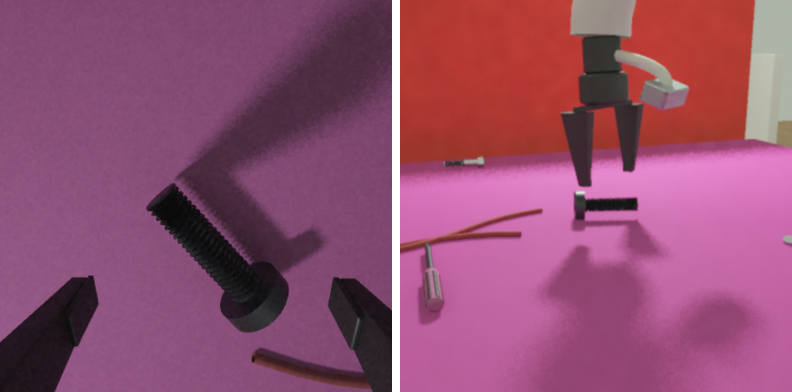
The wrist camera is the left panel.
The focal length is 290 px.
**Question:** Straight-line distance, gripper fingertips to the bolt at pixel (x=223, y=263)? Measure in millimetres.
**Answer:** around 27 millimetres

